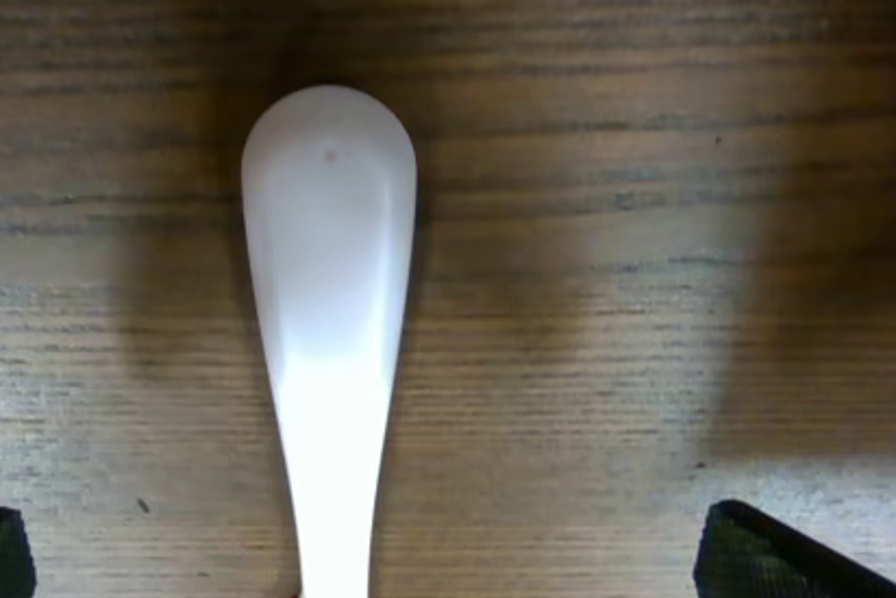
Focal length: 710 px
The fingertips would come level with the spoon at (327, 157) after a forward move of 12 mm.
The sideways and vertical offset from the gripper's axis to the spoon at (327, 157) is 4 mm left and 49 mm up.
